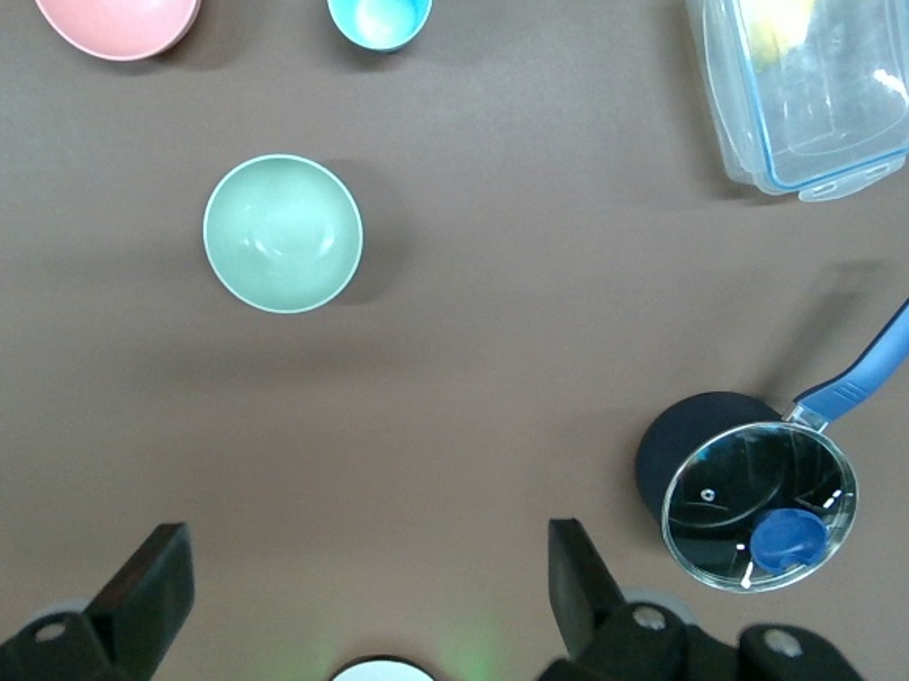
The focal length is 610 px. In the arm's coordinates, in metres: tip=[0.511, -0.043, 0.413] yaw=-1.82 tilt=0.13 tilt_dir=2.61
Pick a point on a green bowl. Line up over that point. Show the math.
Green bowl: pixel (285, 232)
Spot straight below the gripper: (412, 265)
Error right in the image ≈ -0.114 m
Error up in the image ≈ 0.034 m
Image right, in the arm's axes = (cos(yaw), sin(yaw)) = (cos(-1.82), sin(-1.82)) = (-0.247, -0.969)
Image up, in the arm's axes = (-sin(yaw), cos(yaw)) = (0.969, -0.247)
Move = error right × image right + error up × image up = -0.114 × (-0.247, -0.969) + 0.034 × (0.969, -0.247) = (0.061, 0.102) m
Goal = tip + move = (0.511, -0.043) + (0.061, 0.102) = (0.572, 0.059) m
Length of the move = √(0.061² + 0.102²) = 0.119 m
Lined up already (within 0.02 m)? 0.119 ≥ 0.02, so no
